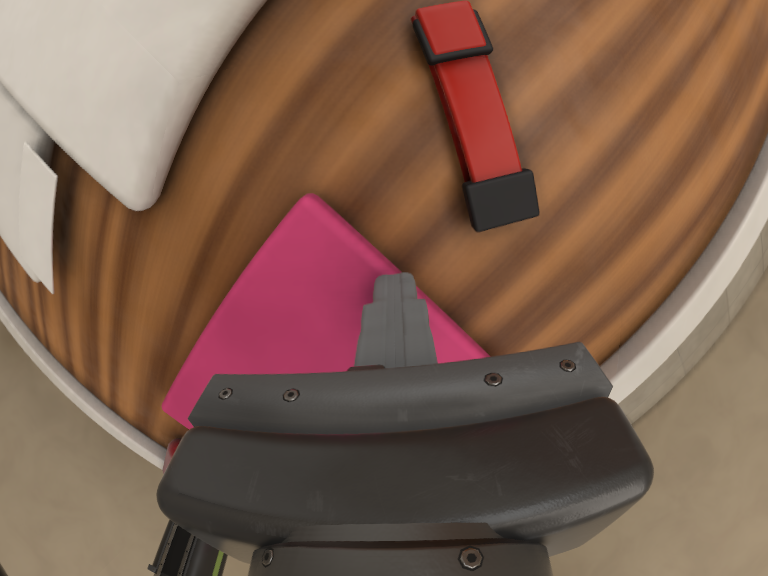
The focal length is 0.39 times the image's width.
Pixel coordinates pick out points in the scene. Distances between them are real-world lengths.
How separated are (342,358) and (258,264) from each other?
0.078m

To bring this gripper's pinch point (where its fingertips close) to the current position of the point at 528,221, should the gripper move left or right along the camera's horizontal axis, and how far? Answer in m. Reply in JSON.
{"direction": "right", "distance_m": 0.078}

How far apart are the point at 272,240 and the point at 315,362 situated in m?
0.084

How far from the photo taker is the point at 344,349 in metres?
0.184

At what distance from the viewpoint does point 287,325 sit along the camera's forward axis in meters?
0.177

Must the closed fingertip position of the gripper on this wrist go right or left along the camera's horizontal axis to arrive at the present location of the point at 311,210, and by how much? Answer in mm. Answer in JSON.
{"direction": "left", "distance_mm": 42}

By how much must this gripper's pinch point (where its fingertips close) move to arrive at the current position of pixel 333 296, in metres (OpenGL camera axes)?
(-0.034, -0.004, -0.003)

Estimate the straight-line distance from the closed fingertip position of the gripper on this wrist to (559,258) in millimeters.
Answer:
108

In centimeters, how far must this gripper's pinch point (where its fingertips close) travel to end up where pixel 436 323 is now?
3.3

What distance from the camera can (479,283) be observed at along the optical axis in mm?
181

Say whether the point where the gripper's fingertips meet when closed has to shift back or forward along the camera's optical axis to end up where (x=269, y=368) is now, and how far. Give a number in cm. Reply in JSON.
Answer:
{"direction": "forward", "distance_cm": 3.2}

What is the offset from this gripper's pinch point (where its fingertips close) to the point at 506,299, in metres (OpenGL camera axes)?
(0.073, -0.006, -0.022)

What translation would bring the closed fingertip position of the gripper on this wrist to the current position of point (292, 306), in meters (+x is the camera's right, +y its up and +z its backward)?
(-0.060, -0.010, -0.007)

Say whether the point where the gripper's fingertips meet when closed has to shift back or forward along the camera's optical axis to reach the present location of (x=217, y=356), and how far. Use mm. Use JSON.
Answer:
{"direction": "forward", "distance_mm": 29}

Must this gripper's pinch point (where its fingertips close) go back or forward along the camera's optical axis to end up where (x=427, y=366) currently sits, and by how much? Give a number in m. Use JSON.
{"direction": "back", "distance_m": 0.088}

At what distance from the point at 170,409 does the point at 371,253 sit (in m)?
0.262

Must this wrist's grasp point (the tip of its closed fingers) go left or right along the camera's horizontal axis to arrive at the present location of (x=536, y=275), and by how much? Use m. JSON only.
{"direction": "right", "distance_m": 0.091}

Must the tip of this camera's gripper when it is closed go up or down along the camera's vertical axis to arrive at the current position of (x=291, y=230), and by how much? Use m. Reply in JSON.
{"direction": "up", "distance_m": 0.031}

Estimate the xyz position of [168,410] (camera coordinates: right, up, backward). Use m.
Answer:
(-0.219, -0.124, -0.236)

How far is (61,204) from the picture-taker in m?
0.152
